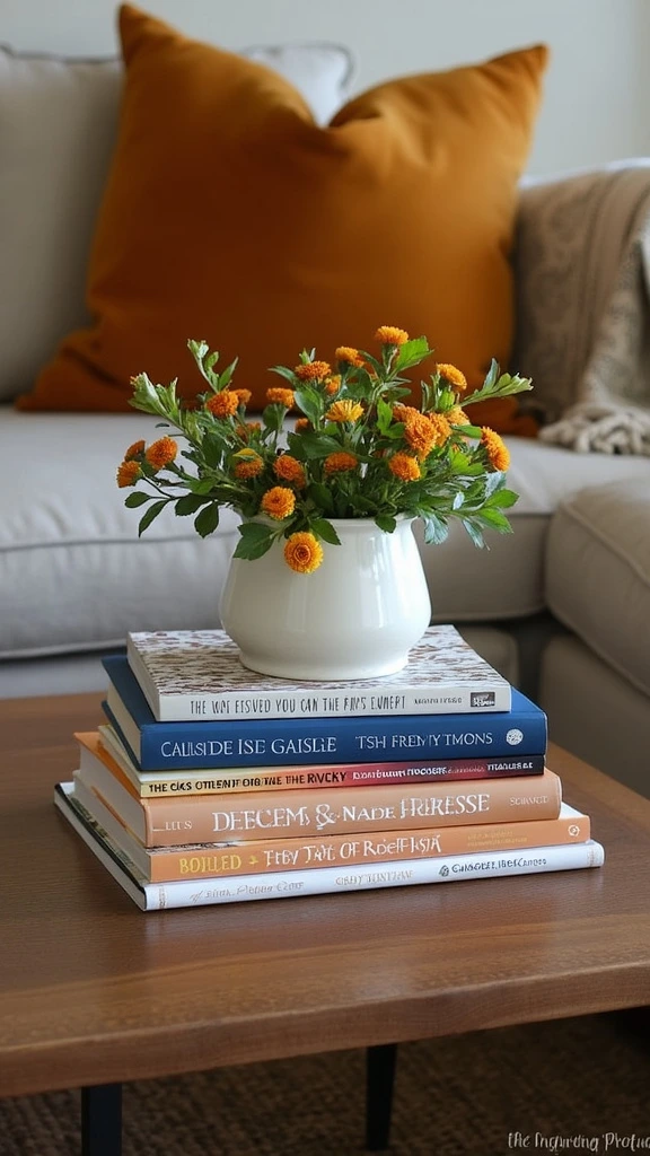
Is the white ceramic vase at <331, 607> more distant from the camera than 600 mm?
yes
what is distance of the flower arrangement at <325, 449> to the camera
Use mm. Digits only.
1128
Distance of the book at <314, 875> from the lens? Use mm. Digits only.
1105
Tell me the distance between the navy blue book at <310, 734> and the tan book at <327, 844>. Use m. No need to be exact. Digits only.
0.06
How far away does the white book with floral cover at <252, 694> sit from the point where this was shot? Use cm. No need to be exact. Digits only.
113
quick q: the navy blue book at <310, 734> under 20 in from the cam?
no
